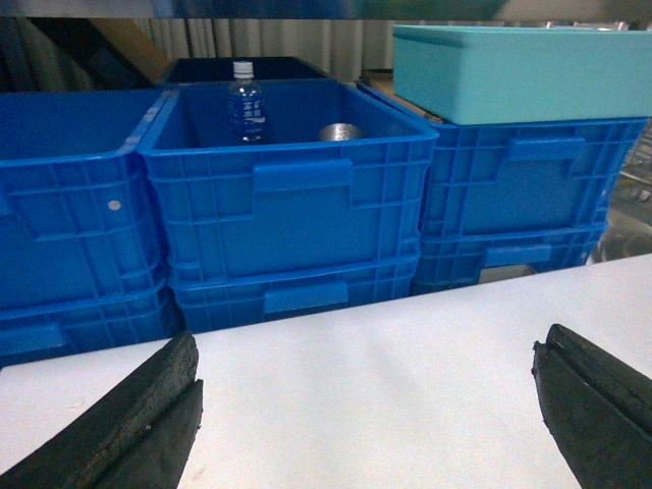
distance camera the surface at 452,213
approximately 55.9 centimetres
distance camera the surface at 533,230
approximately 60.5 centimetres
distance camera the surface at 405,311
approximately 51.8 centimetres
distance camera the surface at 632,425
approximately 7.2 centimetres
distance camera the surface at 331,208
approximately 46.4 centimetres
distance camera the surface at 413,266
approximately 54.0 centimetres
